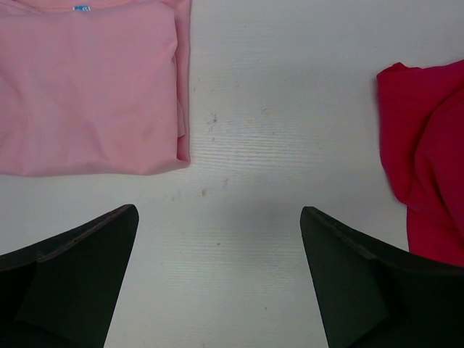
1. What sign is the crimson cloth located at (421, 101)'s horizontal offset from centre if leftward counts as positive, negative or positive?
Negative.
2. After spinning the image a half circle, would the crimson cloth located at (421, 101) lie left or right of centre?
Left.
